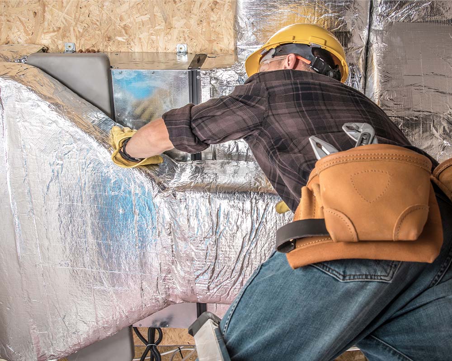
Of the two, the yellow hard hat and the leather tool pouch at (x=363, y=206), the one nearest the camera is the leather tool pouch.
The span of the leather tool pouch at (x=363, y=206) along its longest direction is 1.2 ft.
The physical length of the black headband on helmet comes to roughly 0.6 ft.
